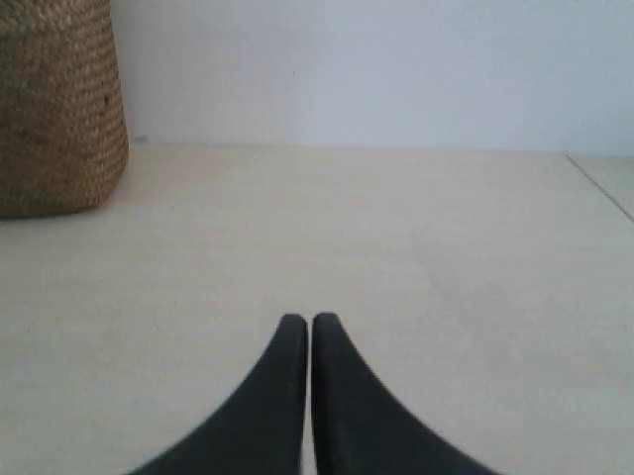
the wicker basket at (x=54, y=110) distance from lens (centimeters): 45.4
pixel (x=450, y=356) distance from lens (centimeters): 36.4
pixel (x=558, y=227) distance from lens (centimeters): 52.4
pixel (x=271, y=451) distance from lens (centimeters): 6.3
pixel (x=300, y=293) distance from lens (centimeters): 42.1
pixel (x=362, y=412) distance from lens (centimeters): 7.5
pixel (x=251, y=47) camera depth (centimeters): 60.5
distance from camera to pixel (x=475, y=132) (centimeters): 66.3
